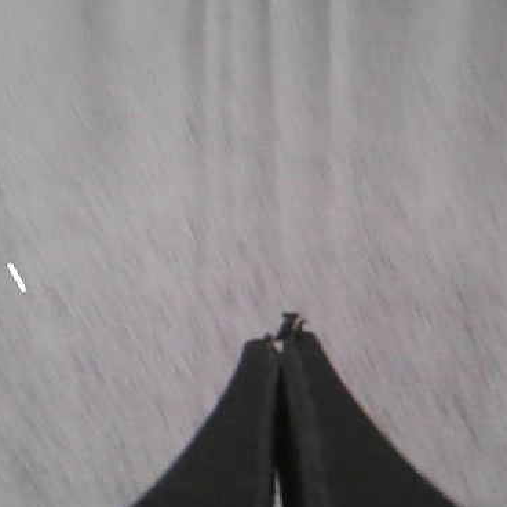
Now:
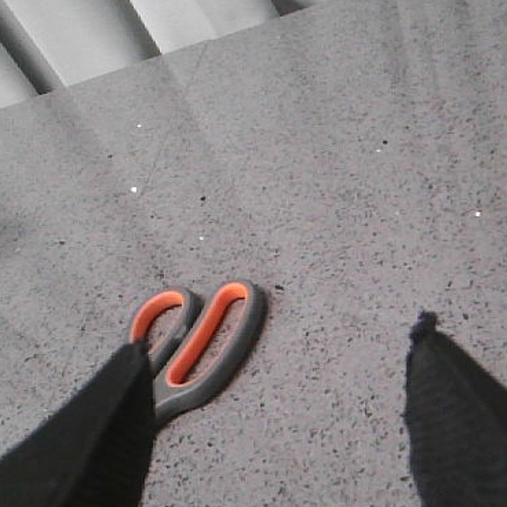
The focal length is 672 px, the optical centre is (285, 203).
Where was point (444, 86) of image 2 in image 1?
[226, 60]
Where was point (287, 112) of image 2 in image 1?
[59, 45]
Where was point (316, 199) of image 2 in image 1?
[62, 116]
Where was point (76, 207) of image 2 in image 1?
out of view
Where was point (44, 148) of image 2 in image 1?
out of view
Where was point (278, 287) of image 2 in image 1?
out of view
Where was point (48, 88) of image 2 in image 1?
out of view
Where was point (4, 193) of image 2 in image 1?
out of view
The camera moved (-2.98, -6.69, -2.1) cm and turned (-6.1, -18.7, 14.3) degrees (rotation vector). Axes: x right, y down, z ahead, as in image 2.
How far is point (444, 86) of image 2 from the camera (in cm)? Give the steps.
Same point in image 1: (226, 60)
Lens distortion: small
Without the rotation = (226, 60) rotated by (6.1, 18.7, -14.3) degrees = (403, -28)
Parallax in y = -28 - 86 = -114 px
Pixels from centre = -28 - 203 = -231 px
Depth = (focal length * move down - pixels from centre * move ahead) / parallax = (672 * (-6.69) - (-231) * (-2.1)) / (-114) = (-4495.68 - 485.1) / (-114) = -4980.78 / (-114) = 43.7 cm
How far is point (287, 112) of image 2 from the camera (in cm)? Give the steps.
Same point in image 1: (59, 45)
Lens distortion: small
Without the rotation = (59, 45) rotated by (6.1, 18.7, -14.3) degrees = (242, 12)
Parallax in y = 12 - 112 = -100 px
Pixels from centre = 12 - 203 = -191 px
Depth = (focal length * move down - pixels from centre * move ahead) / parallax = (672 * (-6.69) - (-191) * (-2.1)) / (-100) = (-4495.68 - 401.1) / (-100) = -4896.78 / (-100) = 49.0 cm
